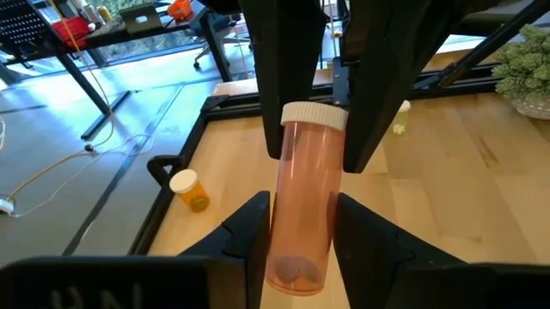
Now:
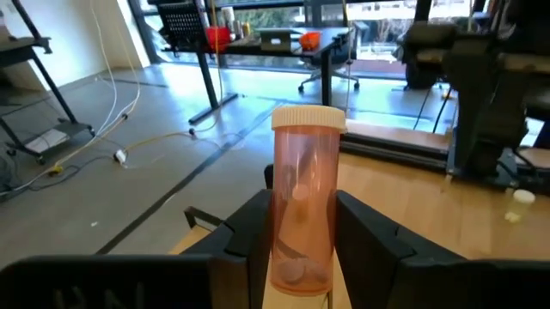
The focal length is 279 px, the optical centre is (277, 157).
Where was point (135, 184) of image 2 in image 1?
[37, 230]
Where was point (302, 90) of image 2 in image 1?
[198, 67]
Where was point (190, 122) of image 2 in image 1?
[83, 138]
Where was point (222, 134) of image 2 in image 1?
[126, 139]
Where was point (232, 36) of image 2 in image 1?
[91, 26]
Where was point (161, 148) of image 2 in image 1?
[57, 179]
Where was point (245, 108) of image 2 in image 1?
[143, 104]
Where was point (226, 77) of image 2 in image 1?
[111, 76]
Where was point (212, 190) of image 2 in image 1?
[133, 203]
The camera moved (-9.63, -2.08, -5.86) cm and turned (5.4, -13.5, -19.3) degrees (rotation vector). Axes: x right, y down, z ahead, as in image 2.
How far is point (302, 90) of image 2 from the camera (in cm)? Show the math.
Match in image 1: (198, 67)
Lens distortion: small
Corrected for the turn = (198, 67) rotated by (-5.4, 13.5, 19.3) degrees = (294, 88)
Parallax in x = 294 - 302 = -8 px, too small to triangulate
Depth ≈ 311.6 cm
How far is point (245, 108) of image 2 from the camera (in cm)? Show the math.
Match in image 1: (143, 104)
Lens distortion: small
Corrected for the turn = (143, 104) rotated by (-5.4, 13.5, 19.3) degrees = (235, 106)
Parallax in x = 235 - 245 = -10 px
Pixels from centre = 235 - 277 = -42 px
Depth = (focal length * move right - pixels from centre * move ahead) / parallax = (279 * (-9.63) - (-42) * (-5.86)) / (-10) = (-2686.77 - 246.12) / (-10) = -2932.89 / (-10) = 293.3 cm
